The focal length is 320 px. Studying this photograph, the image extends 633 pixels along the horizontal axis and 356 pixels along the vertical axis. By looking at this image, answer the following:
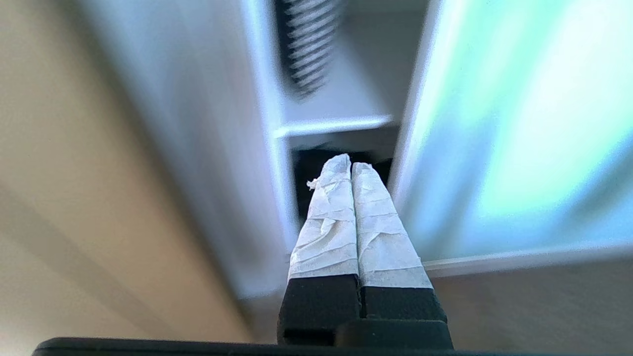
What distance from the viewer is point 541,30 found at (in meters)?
0.420

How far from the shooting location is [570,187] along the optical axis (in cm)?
69.0

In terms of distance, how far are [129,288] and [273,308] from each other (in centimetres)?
48.5

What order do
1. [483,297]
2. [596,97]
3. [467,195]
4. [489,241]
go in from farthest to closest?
[483,297] > [489,241] > [467,195] > [596,97]

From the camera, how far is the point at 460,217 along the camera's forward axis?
73.5 centimetres

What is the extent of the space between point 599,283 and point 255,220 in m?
1.077

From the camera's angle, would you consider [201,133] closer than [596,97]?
Yes

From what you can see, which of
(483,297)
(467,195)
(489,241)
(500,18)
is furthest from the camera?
(483,297)

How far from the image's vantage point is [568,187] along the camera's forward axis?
0.689 meters

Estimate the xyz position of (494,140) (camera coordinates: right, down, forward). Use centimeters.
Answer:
(31.2, -7.2, 56.0)

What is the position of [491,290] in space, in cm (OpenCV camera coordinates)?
(52.8, 33.0, 96.1)

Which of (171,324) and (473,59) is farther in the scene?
(171,324)

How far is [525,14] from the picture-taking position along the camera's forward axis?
404 millimetres

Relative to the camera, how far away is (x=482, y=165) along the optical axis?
0.608 m

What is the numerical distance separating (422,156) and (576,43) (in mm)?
259

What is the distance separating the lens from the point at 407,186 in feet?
2.062

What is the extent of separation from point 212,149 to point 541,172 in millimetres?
629

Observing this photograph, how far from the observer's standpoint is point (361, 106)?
607 millimetres

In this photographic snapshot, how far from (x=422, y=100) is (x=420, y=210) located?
292mm

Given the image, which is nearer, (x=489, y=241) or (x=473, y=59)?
(x=473, y=59)

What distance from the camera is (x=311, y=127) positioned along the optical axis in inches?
23.55

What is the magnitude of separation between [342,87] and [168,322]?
546 mm

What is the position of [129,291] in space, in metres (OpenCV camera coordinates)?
(-0.279, 0.165, 0.478)
